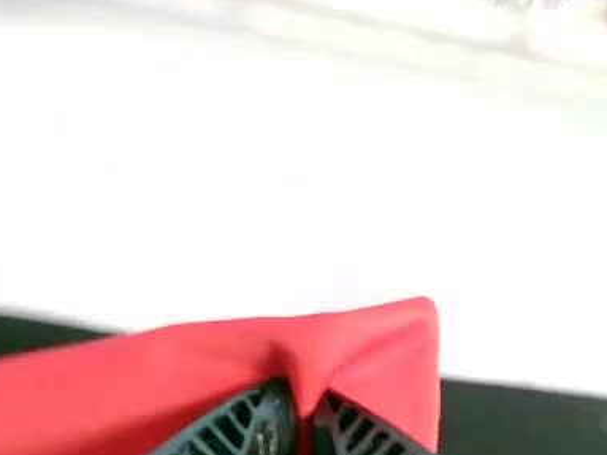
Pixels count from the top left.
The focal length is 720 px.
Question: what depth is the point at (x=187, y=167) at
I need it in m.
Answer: 0.488

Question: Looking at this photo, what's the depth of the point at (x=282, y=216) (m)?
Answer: 0.498

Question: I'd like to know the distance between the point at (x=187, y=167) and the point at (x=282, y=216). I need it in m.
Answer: 0.072

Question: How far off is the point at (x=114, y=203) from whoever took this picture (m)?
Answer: 0.495

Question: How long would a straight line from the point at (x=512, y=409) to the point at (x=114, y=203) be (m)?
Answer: 0.305

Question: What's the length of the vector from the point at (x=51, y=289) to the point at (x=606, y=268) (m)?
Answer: 0.395

